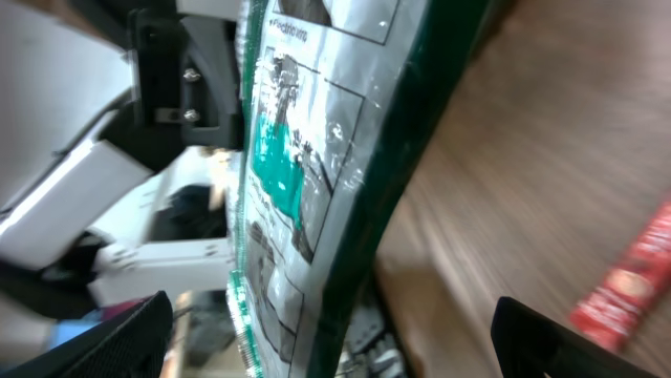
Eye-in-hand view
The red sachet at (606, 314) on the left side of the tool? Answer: no
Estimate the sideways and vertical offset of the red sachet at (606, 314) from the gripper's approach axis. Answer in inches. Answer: The gripper should go 8.0 inches right and 4.7 inches down.
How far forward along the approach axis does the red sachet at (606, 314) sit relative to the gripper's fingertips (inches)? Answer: 4.7 inches or so.
